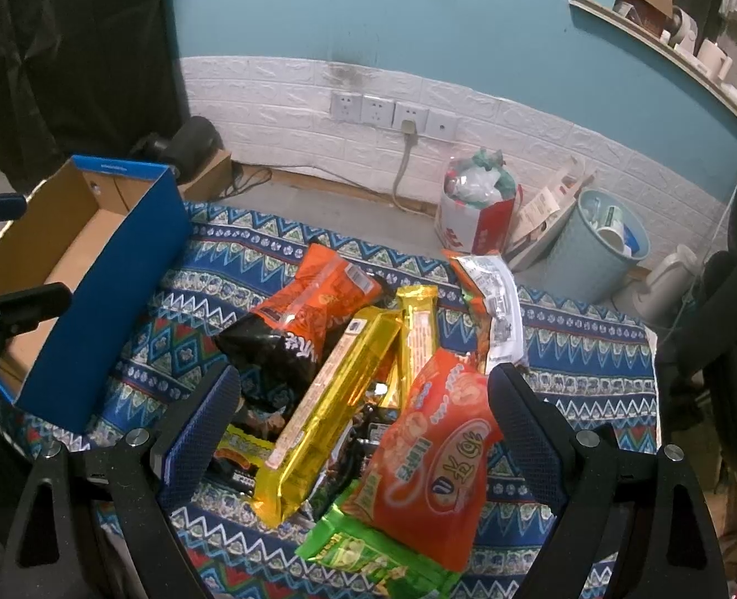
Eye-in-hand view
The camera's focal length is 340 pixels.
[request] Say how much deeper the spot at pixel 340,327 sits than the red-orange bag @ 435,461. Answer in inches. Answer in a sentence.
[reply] Relative to the red-orange bag @ 435,461, the spot at pixel 340,327 is further back by 4.1 inches.
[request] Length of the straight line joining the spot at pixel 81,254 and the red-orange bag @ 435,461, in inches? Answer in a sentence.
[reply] As the crow flies, the spot at pixel 81,254 to the red-orange bag @ 435,461 is 21.0 inches.
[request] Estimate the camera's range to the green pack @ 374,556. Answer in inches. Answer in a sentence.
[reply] Seen from the camera, the green pack @ 374,556 lies at a depth of 7.7 inches.
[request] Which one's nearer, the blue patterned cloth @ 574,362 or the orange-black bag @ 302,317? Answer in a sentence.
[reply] Between the blue patterned cloth @ 574,362 and the orange-black bag @ 302,317, the one more in the foreground is the orange-black bag.
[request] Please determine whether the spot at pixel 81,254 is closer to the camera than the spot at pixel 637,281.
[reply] yep
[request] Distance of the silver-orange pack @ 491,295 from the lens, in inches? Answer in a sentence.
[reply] The camera sees the silver-orange pack @ 491,295 at a depth of 13.1 inches.
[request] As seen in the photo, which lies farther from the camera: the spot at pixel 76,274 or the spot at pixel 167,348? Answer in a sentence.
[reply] Depth comparison of the spot at pixel 76,274 and the spot at pixel 167,348: the farther is the spot at pixel 76,274.
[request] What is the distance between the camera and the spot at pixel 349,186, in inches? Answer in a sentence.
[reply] From the viewpoint of this photo, the spot at pixel 349,186 is 40.0 inches away.
